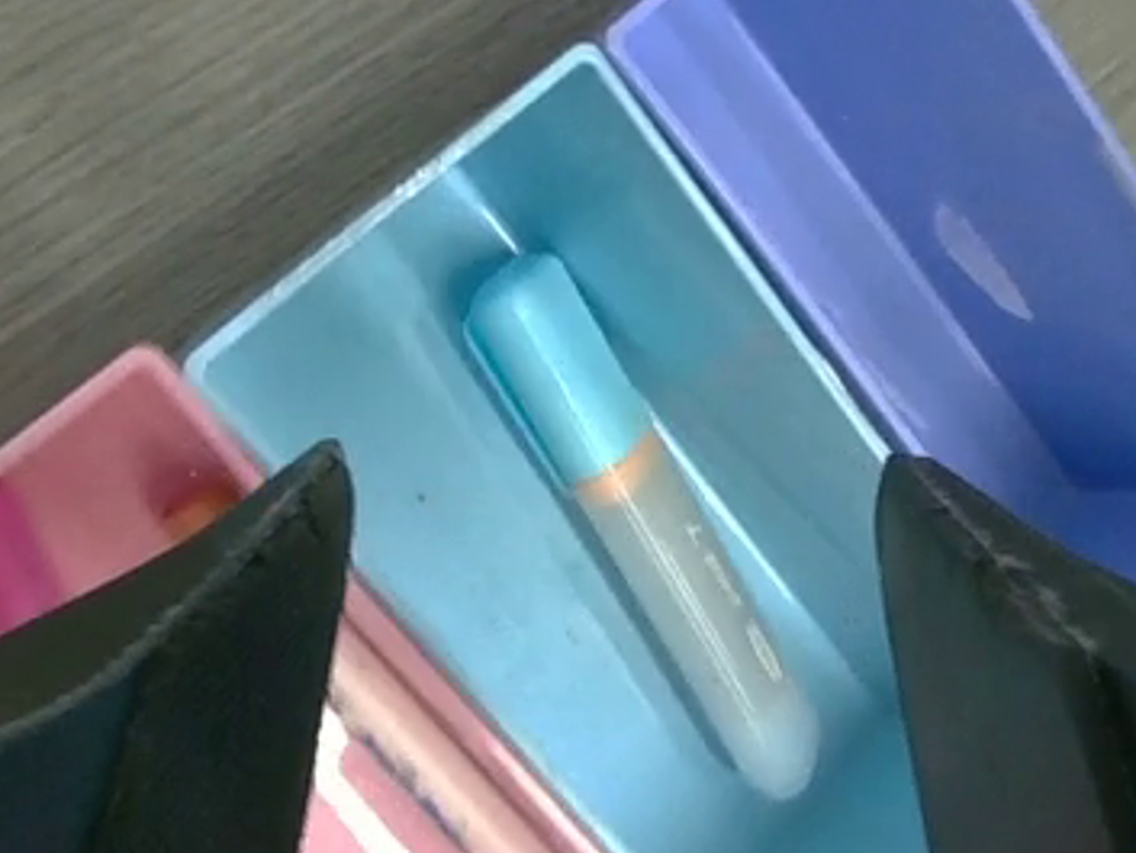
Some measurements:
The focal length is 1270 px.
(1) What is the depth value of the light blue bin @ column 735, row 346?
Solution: 20.8 centimeters
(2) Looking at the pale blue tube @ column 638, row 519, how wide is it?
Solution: 2.2 centimeters
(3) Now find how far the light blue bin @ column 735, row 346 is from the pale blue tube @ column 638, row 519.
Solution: 4.8 centimeters
